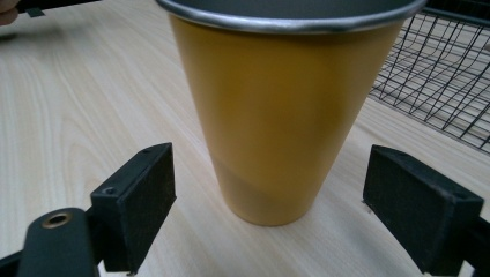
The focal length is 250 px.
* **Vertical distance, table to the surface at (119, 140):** 0.000m.
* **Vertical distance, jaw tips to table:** 0.049m.
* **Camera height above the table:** 0.133m.
